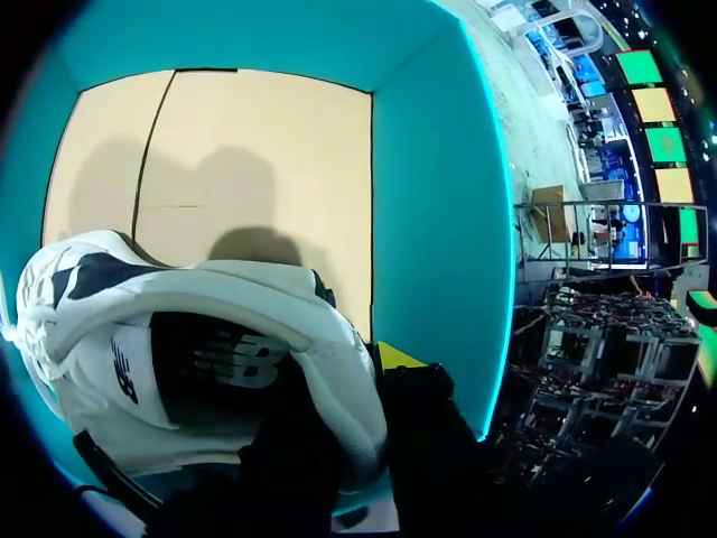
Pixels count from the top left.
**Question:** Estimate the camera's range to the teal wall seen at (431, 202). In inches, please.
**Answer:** 5.9

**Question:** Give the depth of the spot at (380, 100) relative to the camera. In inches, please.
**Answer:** 7.9

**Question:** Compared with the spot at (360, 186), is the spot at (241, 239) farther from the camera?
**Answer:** No.

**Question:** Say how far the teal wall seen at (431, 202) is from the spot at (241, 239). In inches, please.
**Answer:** 5.6

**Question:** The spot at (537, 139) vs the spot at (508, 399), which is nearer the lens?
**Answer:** spot at (508, 399)

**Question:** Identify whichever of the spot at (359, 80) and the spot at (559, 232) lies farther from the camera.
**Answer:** spot at (559, 232)

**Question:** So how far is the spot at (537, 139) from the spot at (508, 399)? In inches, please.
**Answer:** 131.7

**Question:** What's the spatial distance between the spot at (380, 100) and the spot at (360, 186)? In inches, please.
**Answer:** 3.8

